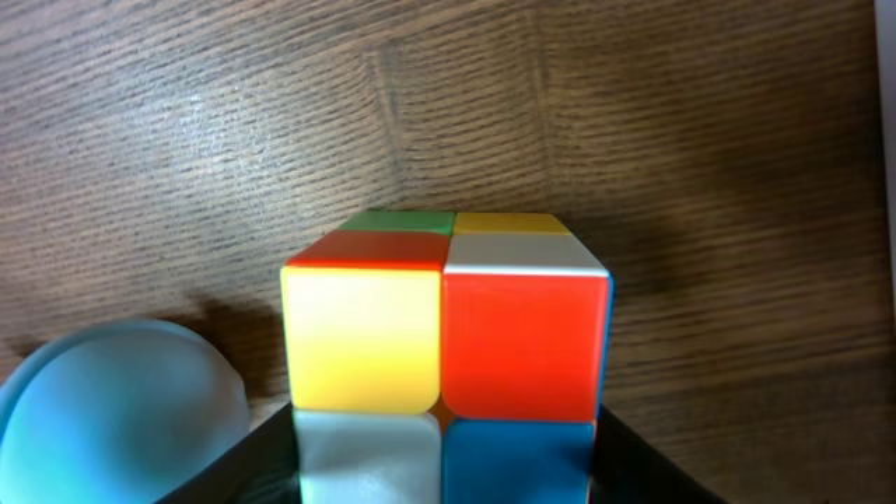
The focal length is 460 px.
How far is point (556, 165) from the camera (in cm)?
11.1
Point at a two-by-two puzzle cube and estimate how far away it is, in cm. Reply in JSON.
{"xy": [445, 303], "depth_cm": 6.9}
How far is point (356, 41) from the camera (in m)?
0.11
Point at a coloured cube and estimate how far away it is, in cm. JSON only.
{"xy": [361, 280], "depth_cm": 6.9}
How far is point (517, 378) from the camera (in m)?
0.07
